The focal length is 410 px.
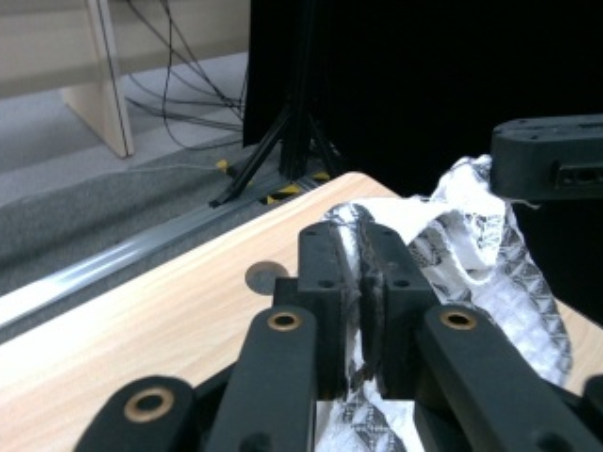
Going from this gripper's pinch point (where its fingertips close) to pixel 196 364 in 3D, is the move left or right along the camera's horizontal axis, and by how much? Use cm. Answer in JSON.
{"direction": "left", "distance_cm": 10.7}

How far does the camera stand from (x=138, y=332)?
0.39 meters

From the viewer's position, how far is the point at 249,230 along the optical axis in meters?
0.51

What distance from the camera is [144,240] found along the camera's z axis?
1.32 meters

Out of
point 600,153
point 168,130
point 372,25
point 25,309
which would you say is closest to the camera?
point 600,153

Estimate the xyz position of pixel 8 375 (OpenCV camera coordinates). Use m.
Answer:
(-0.245, 0.125, 0.346)

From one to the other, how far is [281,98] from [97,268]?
817 millimetres

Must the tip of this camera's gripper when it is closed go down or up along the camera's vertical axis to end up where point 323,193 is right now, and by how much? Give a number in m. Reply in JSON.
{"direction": "up", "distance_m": 0.054}

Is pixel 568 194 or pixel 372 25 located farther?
pixel 372 25

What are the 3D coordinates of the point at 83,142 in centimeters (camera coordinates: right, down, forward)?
(-88.6, -34.2, 168.5)

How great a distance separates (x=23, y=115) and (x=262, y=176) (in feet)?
3.54

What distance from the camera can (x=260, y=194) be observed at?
1541mm

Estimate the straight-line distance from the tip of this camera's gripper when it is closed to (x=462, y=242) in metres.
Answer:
0.04

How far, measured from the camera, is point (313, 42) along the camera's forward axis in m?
1.26

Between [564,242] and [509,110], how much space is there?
36.1 centimetres

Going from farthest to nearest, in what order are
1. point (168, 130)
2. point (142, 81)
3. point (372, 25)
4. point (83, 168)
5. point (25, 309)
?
point (142, 81) → point (168, 130) → point (83, 168) → point (372, 25) → point (25, 309)

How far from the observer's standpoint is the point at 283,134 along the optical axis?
4.941 feet

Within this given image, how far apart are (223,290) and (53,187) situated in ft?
4.29

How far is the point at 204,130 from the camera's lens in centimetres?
184.2

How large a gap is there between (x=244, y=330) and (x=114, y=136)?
1.45m

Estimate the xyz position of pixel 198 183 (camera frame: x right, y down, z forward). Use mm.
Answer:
(-389, -161, 1567)

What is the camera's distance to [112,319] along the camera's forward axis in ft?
1.30

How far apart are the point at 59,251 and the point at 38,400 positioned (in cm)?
106.1

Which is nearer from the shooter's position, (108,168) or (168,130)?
(108,168)

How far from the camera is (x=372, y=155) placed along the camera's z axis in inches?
54.89

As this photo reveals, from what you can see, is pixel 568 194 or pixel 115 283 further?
pixel 115 283

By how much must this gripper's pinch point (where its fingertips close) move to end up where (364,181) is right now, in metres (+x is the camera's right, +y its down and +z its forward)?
(0.082, -0.074, 0.500)
